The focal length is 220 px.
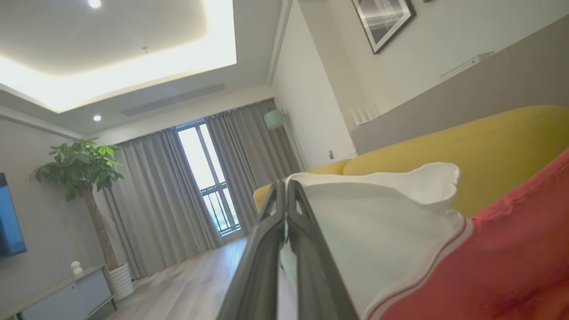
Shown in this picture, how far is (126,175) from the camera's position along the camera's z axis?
3280 millimetres

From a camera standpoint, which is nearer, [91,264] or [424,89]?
[424,89]

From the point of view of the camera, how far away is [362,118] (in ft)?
5.98

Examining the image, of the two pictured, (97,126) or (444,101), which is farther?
(97,126)

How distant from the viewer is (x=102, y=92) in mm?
2610

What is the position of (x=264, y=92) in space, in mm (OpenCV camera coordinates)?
(-346, -1324, 3718)

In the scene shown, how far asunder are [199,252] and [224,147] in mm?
1716

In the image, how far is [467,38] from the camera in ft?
3.39

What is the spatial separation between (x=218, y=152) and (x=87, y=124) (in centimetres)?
184.7

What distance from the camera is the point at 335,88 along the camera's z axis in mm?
1881

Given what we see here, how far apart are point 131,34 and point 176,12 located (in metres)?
0.51

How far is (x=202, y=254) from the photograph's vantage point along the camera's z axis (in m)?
3.27

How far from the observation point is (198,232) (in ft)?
11.16

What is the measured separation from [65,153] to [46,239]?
0.97m

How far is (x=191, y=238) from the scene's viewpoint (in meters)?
3.38

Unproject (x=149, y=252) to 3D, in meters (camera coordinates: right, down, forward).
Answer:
(-2.040, 1.257, 3.227)

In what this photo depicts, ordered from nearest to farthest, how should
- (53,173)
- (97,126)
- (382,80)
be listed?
(382,80) → (53,173) → (97,126)

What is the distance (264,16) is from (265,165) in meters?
2.10

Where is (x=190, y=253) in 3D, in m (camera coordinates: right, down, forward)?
(-1.465, 1.303, 3.341)

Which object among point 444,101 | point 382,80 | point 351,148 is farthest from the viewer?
point 351,148

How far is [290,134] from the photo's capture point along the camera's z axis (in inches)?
142.25

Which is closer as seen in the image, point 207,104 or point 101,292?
point 101,292

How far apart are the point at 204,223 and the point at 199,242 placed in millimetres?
296
